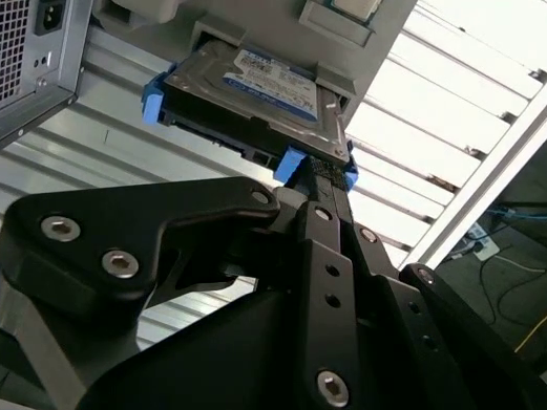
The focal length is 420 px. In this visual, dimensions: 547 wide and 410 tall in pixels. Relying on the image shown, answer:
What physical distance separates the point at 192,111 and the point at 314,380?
0.169 metres

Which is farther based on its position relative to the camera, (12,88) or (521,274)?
(521,274)

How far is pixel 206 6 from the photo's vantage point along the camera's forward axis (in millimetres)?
319

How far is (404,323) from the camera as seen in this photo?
85 mm

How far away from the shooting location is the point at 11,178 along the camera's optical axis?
1.398 feet

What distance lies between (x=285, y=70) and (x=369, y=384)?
10.34 inches

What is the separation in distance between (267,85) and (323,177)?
120mm

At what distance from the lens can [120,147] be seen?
0.398 meters

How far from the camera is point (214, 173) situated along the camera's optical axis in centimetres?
40.5

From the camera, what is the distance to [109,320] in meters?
0.070

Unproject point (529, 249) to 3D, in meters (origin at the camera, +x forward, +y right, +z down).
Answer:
(1.359, 0.864, 0.149)

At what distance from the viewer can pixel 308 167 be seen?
166mm

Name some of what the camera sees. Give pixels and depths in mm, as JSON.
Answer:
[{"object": "disk", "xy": [256, 89], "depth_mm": 244}]

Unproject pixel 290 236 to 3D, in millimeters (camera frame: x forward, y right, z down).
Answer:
(112, 5, 8)

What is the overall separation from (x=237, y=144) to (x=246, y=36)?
0.149 metres

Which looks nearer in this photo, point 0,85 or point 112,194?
point 112,194

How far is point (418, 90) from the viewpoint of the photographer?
1.138 ft

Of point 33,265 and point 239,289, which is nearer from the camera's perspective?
point 33,265
